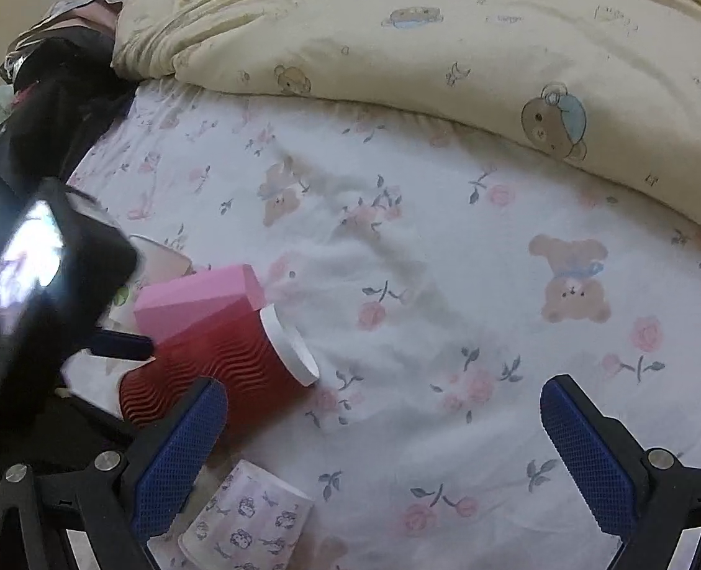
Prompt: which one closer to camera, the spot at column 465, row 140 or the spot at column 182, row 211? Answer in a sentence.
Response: The spot at column 465, row 140 is the nearer one.

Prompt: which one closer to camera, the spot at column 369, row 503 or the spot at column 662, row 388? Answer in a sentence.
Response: The spot at column 662, row 388 is the nearer one.

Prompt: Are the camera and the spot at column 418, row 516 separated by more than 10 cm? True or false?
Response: true

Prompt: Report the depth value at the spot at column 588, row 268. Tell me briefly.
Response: Looks like 20.8 cm.

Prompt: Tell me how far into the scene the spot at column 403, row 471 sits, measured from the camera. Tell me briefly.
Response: Close to 21.1 cm.

